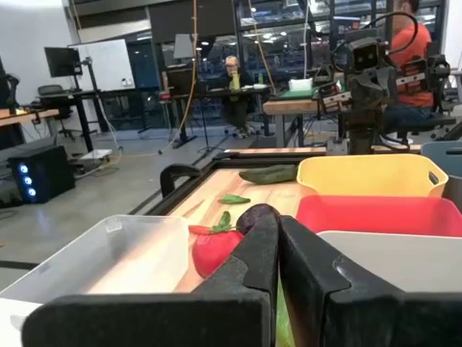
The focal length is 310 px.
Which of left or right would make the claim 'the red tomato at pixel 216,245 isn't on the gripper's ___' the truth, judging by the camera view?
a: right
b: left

a

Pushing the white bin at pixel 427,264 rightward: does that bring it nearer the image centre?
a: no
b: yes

a

